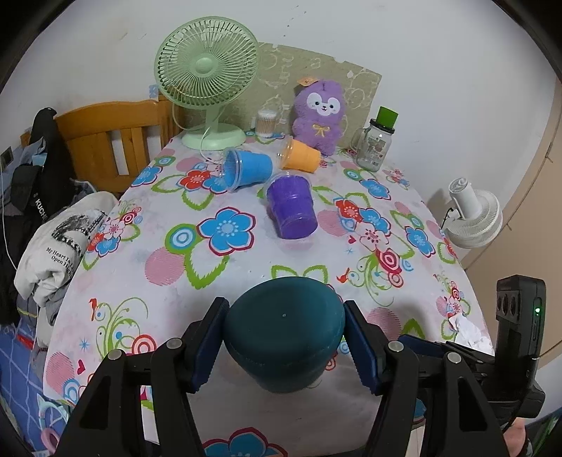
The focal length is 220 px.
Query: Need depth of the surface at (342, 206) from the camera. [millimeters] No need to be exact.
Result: Roughly 404 millimeters
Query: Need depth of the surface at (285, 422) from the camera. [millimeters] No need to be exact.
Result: Roughly 157 millimeters
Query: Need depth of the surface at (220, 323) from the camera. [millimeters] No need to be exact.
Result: Roughly 99 millimeters
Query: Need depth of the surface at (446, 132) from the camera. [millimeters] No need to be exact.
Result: Roughly 562 millimeters
